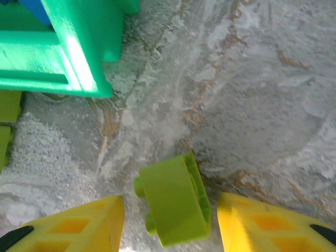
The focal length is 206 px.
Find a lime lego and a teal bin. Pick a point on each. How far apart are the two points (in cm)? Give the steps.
Lime lego: at (176, 204), depth ≈ 7.7 cm
Teal bin: at (68, 47), depth ≈ 7.3 cm
Gap across the image ≈ 7.0 cm
Depth gap = 7.7 - 7.3 = 0.4 cm
Total distance = sqrt(gap across the image^2 + depth gap^2) = sqrt(7.0^2 + 0.4^2) = 7.0 cm
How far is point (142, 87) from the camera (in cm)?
11.6
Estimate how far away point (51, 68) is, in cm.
8.5
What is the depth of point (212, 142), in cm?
10.6
